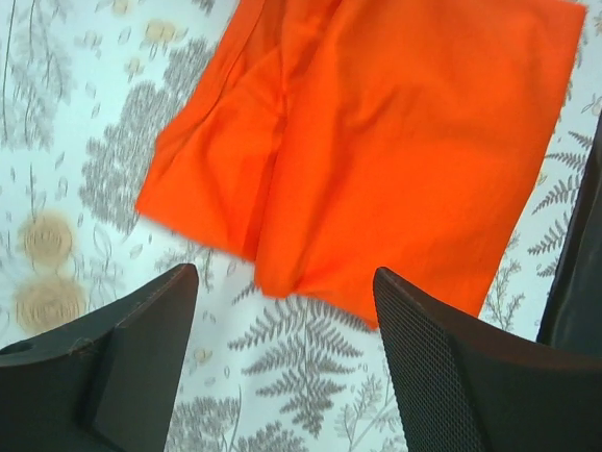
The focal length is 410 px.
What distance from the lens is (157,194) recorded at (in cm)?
22.9

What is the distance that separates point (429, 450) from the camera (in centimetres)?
9.1

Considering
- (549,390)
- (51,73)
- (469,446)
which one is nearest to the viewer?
(549,390)

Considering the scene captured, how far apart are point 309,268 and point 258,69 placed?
125 mm

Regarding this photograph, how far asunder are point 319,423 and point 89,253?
0.614 ft

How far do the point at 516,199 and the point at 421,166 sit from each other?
0.070 m

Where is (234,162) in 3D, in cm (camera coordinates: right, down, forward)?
(-4.0, -3.8, 24.3)

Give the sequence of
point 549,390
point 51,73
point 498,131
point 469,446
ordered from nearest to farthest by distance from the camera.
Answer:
point 549,390
point 469,446
point 51,73
point 498,131

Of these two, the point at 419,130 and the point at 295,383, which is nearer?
the point at 419,130

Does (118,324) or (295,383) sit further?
(295,383)

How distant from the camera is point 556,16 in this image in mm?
258

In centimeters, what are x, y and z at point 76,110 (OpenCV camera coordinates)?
(-13.3, -6.8, 23.6)

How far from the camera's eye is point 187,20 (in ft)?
0.813

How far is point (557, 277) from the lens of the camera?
31.7cm

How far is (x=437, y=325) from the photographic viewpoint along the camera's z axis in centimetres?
9.1

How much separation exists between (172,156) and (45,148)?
0.076 metres

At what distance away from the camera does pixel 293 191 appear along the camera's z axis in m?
0.238

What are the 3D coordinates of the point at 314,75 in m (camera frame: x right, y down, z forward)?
(0.007, -0.086, 0.233)

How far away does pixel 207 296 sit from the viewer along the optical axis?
0.258 metres

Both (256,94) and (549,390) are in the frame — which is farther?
(256,94)

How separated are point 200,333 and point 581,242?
294 mm

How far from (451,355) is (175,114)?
0.221m

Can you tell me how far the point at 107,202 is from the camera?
24.2 centimetres
